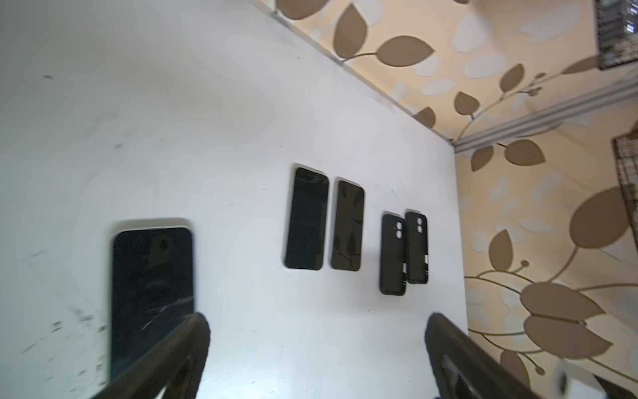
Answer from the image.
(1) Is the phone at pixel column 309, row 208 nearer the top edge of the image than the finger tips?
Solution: Yes
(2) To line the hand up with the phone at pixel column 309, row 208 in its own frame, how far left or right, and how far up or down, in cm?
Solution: Left 1.1 centimetres, then down 8.3 centimetres
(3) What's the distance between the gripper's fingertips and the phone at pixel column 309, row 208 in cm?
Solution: About 26.4 centimetres
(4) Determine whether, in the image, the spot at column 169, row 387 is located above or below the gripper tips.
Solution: Below
